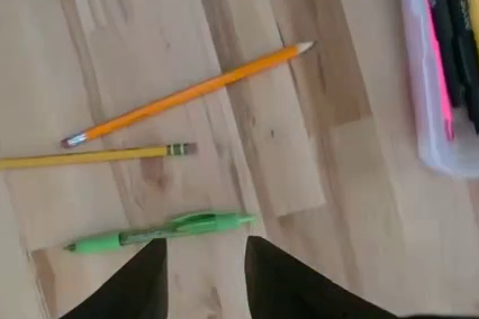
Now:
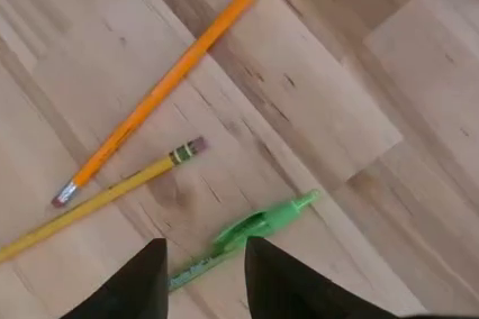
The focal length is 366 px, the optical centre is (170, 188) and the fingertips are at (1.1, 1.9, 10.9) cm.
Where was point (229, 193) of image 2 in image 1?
[197, 192]
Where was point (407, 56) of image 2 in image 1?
[351, 153]
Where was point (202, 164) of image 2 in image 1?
[187, 163]
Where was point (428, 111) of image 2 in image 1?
[348, 195]
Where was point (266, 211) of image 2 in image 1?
[217, 214]
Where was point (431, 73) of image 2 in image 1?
[360, 171]
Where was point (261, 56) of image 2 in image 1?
[260, 107]
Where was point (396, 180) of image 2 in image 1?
[309, 229]
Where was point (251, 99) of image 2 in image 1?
[240, 133]
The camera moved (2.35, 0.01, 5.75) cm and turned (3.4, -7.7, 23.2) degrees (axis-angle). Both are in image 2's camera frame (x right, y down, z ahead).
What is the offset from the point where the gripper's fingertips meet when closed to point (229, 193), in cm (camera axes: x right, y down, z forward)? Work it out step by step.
In image 1: (197, 192)
Lens distortion: small
With the camera's turn undone = (197, 192) rotated by (-3.4, 7.7, -23.2) degrees = (250, 192)
Parallax in x = 250 - 229 = 21 px
Pixels from centre = 250 - 170 = 80 px
Depth = (focal length × move right - pixels from centre × move ahead) / parallax = (366 × 2.35 - 80 × 5.75) / 21 = (860.1 - 460) / 21 = 400.1 / 21 = 19.1 cm
Right of the camera = (x - centre x) × depth / focal length = (229 - 170) × 19.1 / 366 = 3.1 cm
Down from the camera = (y - centre y) × depth / focal length = (193 - 188) × 19.1 / 366 = 0.3 cm
From the fingertips = (right, down, depth) - fingertips = (3.1, 0.3, 19.1) - (1.1, 1.9, 10.9) = (2.0, -1.6, 8.2) cm
Would closing now pinch that exact spot? no
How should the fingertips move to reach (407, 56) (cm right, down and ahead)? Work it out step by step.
In image 1: (351, 153)
Lens distortion: small
With the camera's turn undone = (351, 153) rotated by (-3.4, 7.7, -23.2) degrees = (386, 89)
Parallax in y = 89 - 56 = 33 px
Pixels from centre = 89 - 188 = -99 px
Depth = (focal length × move down - pixels from centre × move ahead) / parallax = (366 × 0.01 - (-99) × 5.75) / 33 = (3.66 - (-569.25)) / 33 = 572.91 / 33 = 17.4 cm
Right of the camera ≈ 11.4 cm
Down from the camera ≈ -6.4 cm
From the fingertips = (right, down, depth) - fingertips = (11.4, -6.4, 17.4) - (1.1, 1.9, 10.9) = (10.3, -8.3, 6.5) cm
Would closing now pinch that exact spot? no
